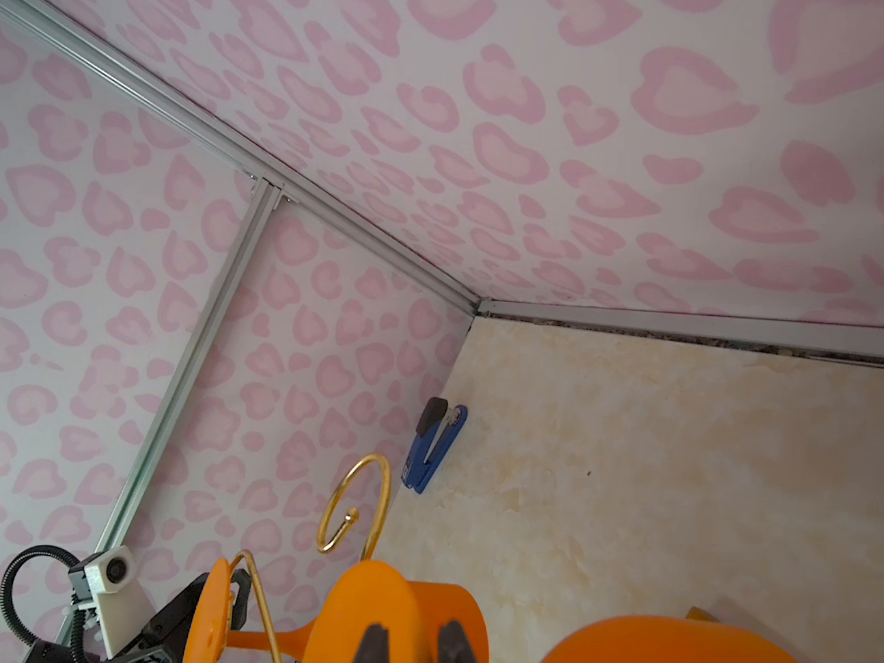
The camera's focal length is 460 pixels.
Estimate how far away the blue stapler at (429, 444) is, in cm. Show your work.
True size ≈ 13.9 cm
Edges: (407, 487), (449, 407)
Size in the image = √((449 − 407)² + (487 − 407)²) = 90 px
Distance = focal length × true size ÷ size in the image = 460 × 13.9 ÷ 90 = 71.0 cm
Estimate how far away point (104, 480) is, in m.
0.706
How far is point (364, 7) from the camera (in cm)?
31.9
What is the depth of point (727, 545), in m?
0.363
